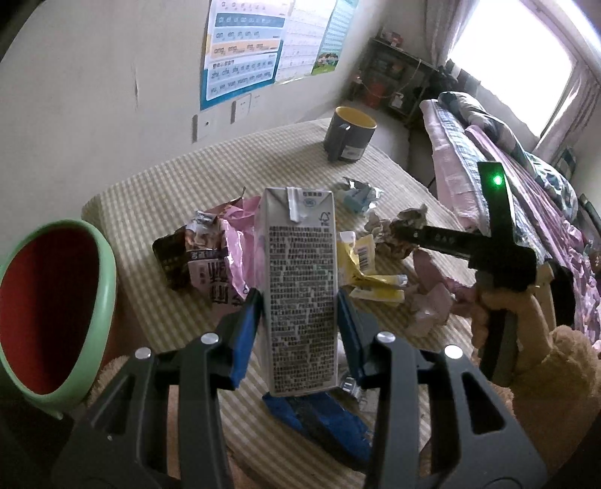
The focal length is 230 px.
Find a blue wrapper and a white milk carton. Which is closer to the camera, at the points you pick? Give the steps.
Blue wrapper: at (319, 421), depth ≈ 14.7 cm
White milk carton: at (299, 286), depth ≈ 10.9 cm
Depths: 10.9 < 14.7
Answer: white milk carton
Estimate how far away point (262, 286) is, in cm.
11.2
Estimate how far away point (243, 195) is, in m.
0.31
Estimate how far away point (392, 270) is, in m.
0.30
